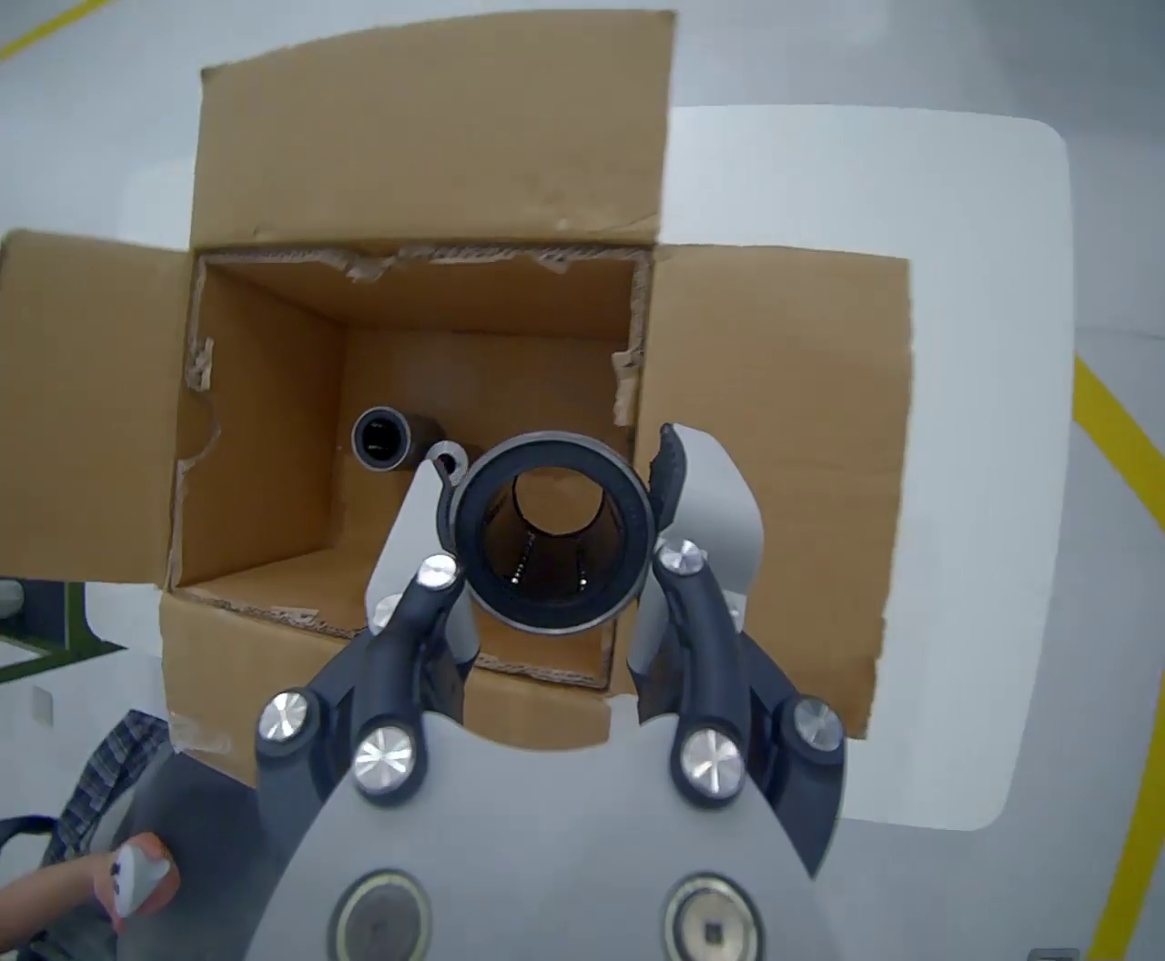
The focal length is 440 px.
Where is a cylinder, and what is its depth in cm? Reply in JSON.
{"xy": [390, 439], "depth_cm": 36.4}
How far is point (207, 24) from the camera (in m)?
1.19
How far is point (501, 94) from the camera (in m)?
0.22
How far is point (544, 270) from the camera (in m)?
0.25
